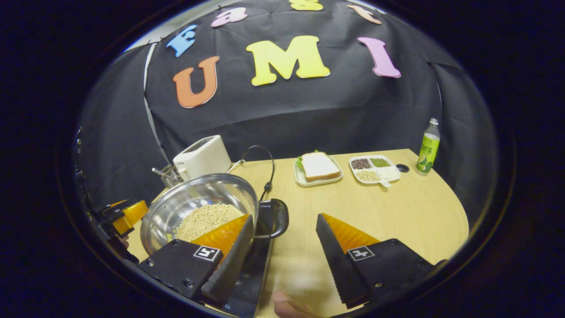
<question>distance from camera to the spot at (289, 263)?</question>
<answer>The depth is 20.1 centimetres.</answer>
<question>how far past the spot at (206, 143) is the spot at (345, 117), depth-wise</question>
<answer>The spot at (345, 117) is farther by 12.8 centimetres.</answer>
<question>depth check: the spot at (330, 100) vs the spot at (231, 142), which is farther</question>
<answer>The spot at (231, 142) is further.</answer>
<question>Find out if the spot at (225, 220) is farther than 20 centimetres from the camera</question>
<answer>Yes</answer>
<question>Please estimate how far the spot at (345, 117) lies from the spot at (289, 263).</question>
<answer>Somewhere around 66.4 centimetres.</answer>
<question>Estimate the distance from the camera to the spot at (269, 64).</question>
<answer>It's 52.1 centimetres away.</answer>
